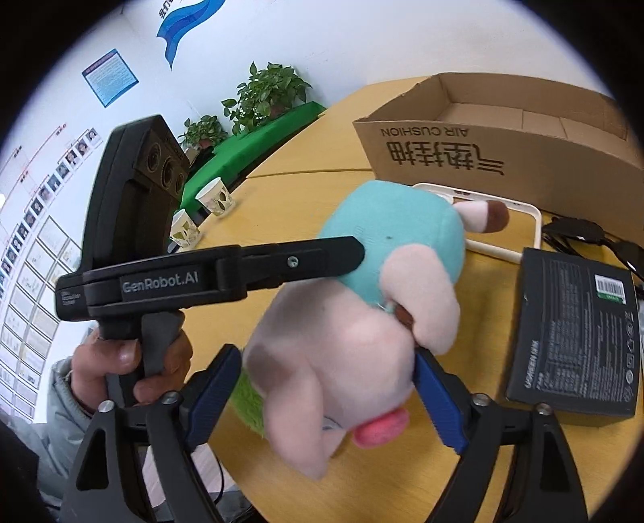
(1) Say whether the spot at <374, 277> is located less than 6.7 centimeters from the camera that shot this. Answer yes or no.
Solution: No
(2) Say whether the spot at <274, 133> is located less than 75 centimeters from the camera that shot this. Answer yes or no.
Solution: No
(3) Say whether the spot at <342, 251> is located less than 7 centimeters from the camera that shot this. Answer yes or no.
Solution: No
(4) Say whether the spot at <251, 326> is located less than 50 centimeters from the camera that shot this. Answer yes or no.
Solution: Yes
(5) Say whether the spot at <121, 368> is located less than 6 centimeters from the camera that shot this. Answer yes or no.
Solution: No
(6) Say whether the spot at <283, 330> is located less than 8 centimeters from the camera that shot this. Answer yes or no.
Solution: No
